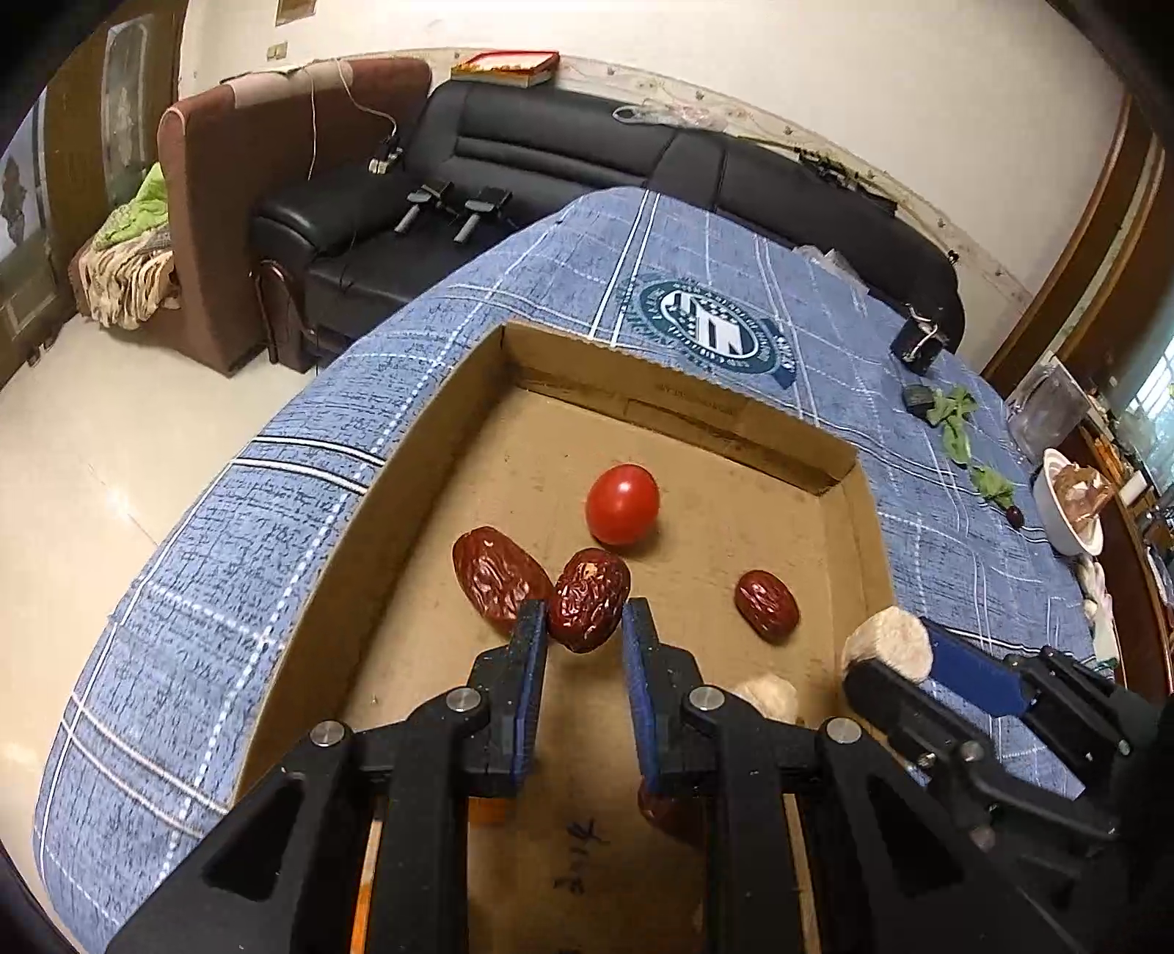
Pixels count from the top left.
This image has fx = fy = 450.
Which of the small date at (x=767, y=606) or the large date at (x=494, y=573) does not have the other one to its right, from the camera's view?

The small date.

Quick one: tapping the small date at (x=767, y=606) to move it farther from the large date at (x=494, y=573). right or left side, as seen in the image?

Left.

